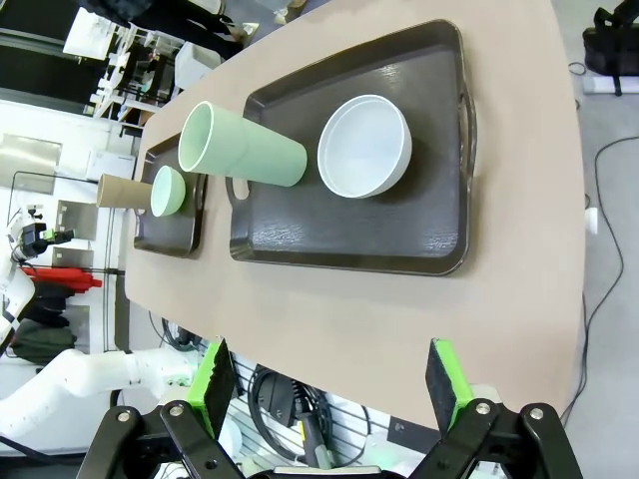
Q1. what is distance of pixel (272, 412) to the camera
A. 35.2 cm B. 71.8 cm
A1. B. 71.8 cm

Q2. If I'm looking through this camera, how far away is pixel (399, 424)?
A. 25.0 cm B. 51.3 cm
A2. B. 51.3 cm

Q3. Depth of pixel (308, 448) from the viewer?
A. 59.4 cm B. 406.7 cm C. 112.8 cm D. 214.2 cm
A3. A. 59.4 cm

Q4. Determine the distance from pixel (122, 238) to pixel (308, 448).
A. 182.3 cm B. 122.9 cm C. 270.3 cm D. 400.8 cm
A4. D. 400.8 cm

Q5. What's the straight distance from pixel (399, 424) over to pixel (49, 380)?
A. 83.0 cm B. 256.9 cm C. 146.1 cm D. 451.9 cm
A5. A. 83.0 cm

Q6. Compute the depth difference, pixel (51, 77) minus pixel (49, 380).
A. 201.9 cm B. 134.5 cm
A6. A. 201.9 cm

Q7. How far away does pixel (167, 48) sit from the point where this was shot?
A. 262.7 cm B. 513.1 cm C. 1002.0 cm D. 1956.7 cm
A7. A. 262.7 cm

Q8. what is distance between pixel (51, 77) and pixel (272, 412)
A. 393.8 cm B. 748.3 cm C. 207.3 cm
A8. A. 393.8 cm

